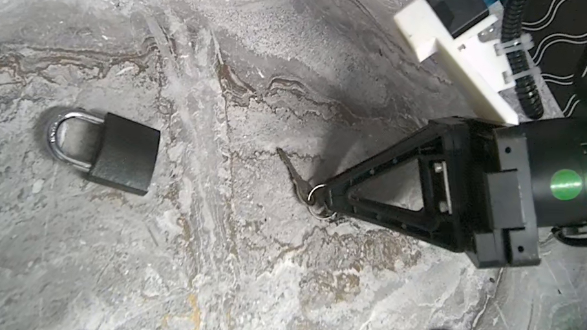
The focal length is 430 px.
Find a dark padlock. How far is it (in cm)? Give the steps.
Pixel: (122, 165)
Edge pixels: (90, 180), (110, 113)
Size in pixels = √((110 − 90)² + (180 − 113)²) = 70 px
Physical size ≈ 3.1 cm
Depth = focal length × physical size ÷ size in pixels = 430 × 3.1 ÷ 70 = 19.0 cm
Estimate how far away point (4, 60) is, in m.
0.203
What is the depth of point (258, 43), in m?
0.301
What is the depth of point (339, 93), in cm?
33.2
